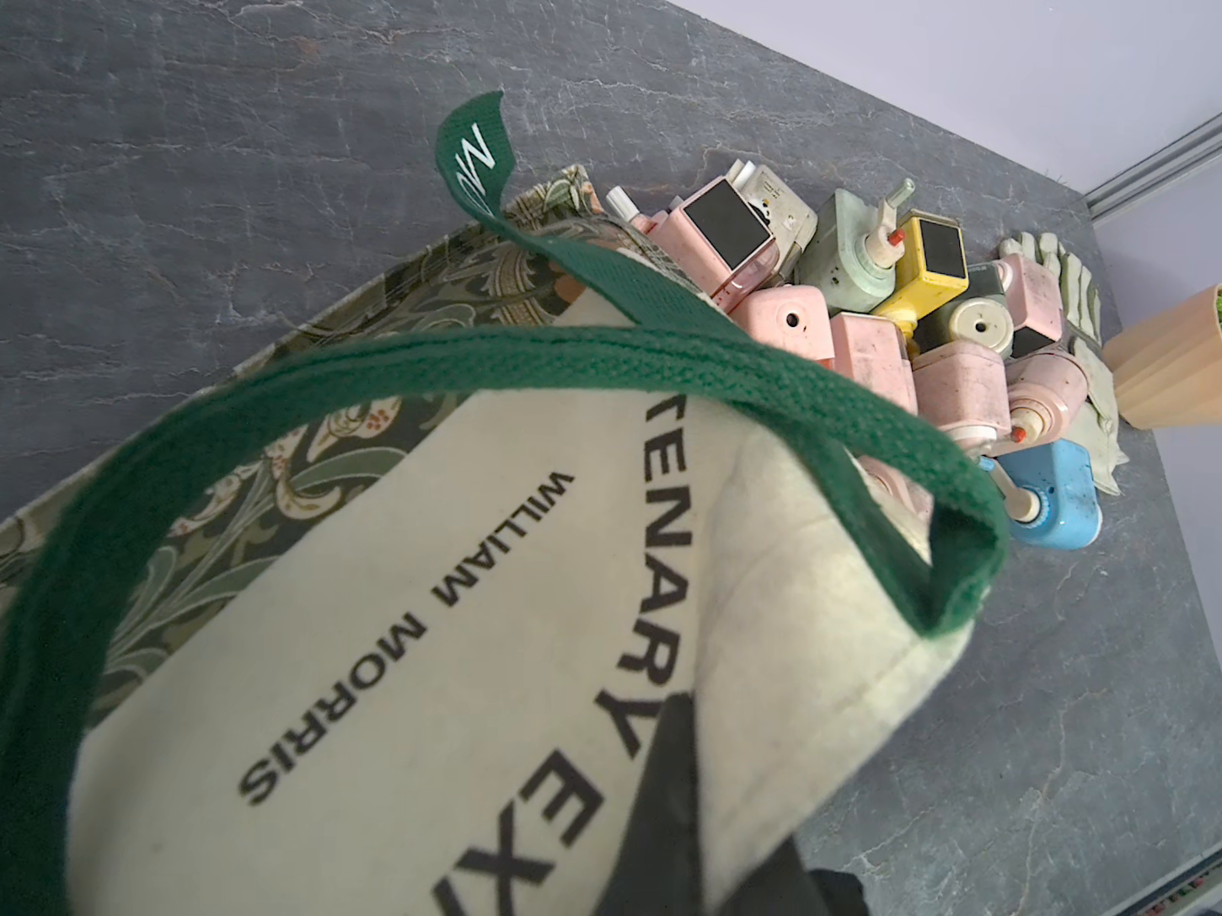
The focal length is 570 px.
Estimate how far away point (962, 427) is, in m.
0.381
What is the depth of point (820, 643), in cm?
8.0
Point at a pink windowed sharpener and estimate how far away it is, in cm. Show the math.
Position in the image: (784, 314)
Edges: (745, 299), (831, 330)
Apparent size = √((831 − 745)² + (330 − 299)²) = 91 px
Real size ≈ 5.3 cm
Distance from the camera = focal length × real size / apparent size = 570 × 5.3 / 91 = 33.2 cm
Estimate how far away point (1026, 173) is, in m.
0.728
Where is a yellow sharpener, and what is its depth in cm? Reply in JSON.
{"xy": [930, 279], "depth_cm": 40.3}
